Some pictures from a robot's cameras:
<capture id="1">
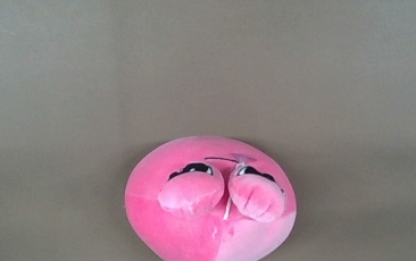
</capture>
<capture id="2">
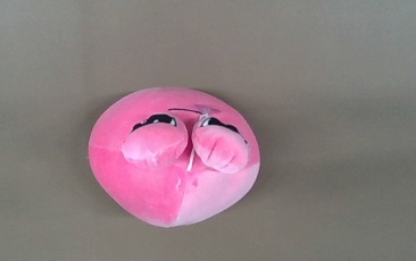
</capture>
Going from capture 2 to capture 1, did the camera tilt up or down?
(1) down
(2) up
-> 2
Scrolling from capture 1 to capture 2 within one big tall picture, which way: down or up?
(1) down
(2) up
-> 1
